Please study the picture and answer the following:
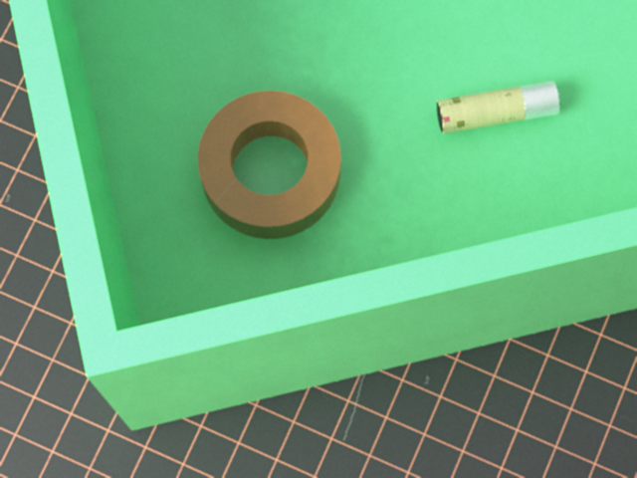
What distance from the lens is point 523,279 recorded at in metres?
0.52

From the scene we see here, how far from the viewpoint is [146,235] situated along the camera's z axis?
0.63 meters

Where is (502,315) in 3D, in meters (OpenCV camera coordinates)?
(0.069, 0.029, 0.567)

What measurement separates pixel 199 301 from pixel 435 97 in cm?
13.3

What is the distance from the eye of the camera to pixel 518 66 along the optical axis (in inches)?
25.56

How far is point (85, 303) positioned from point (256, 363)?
0.07m

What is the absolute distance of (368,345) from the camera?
56.0 cm

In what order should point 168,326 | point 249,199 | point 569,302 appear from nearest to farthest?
point 168,326 → point 569,302 → point 249,199

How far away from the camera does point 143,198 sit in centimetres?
63.4

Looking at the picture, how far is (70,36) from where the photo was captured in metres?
0.61

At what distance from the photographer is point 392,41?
0.65m

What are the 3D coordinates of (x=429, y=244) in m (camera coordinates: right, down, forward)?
(0.046, 0.002, 0.628)

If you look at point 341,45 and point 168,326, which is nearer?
point 168,326

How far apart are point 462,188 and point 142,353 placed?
19.0cm

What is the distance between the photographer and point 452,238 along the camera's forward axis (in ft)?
2.06

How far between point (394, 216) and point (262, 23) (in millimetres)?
104

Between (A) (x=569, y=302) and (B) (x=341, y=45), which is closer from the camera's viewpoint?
(A) (x=569, y=302)

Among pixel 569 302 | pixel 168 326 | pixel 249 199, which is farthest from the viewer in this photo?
pixel 249 199

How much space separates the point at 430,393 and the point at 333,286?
129 millimetres

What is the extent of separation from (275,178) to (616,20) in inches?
6.45

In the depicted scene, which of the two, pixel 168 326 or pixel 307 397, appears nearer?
pixel 168 326

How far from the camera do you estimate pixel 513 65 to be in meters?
0.65

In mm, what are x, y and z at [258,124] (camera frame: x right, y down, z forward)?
(-25, -47, 625)
